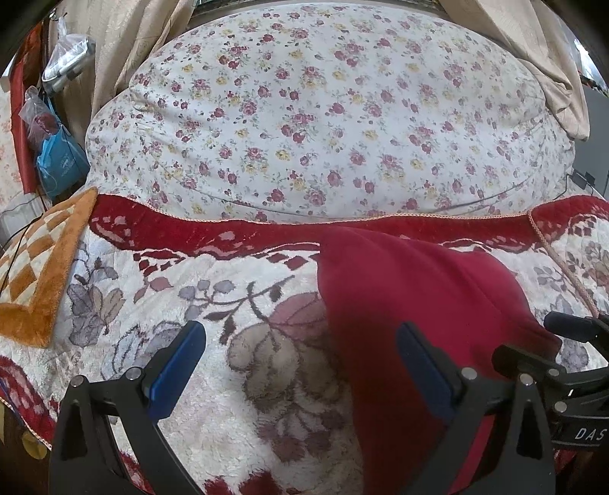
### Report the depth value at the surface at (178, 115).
16.5 inches.

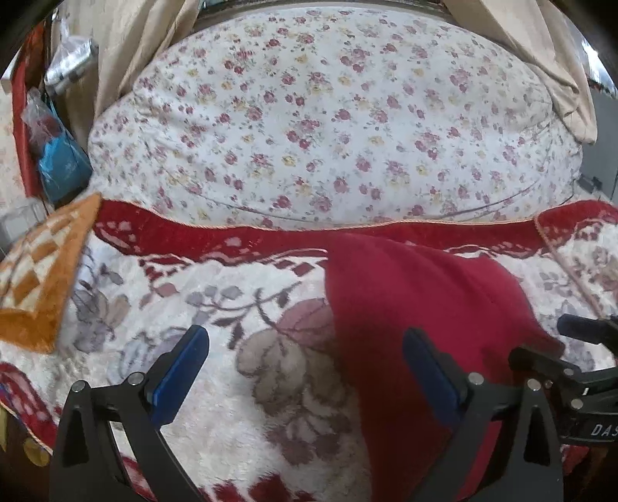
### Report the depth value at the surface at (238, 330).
9.3 inches.

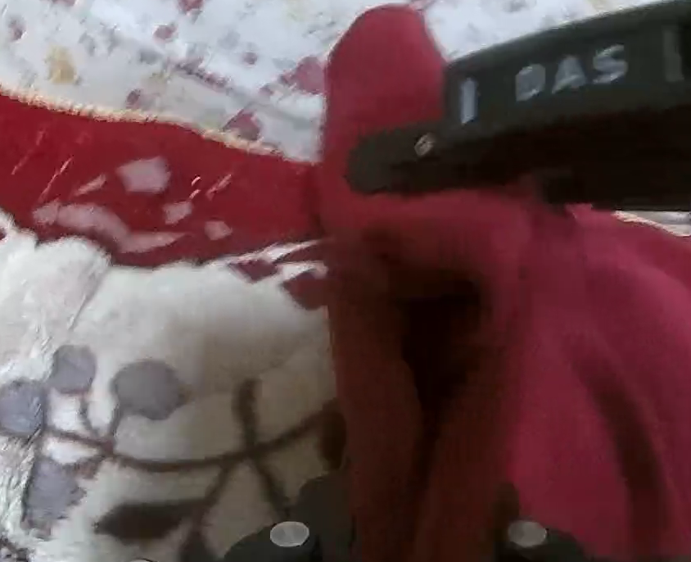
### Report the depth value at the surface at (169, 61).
11.3 inches.

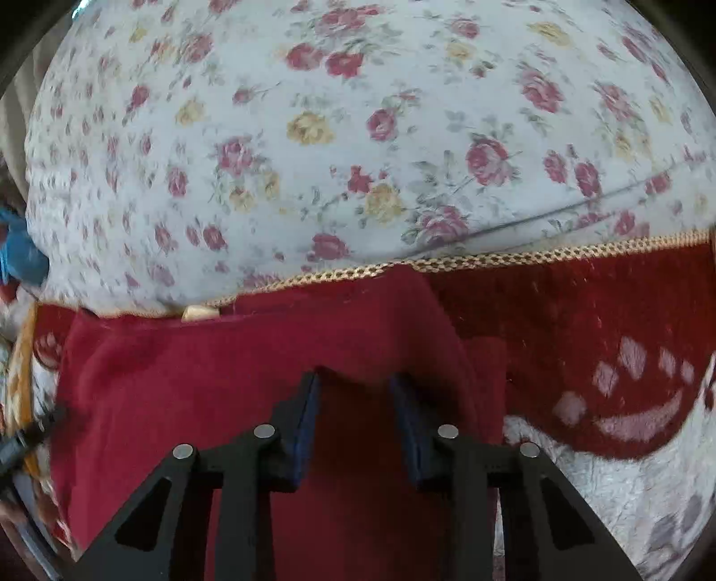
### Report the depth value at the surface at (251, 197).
6.5 inches.

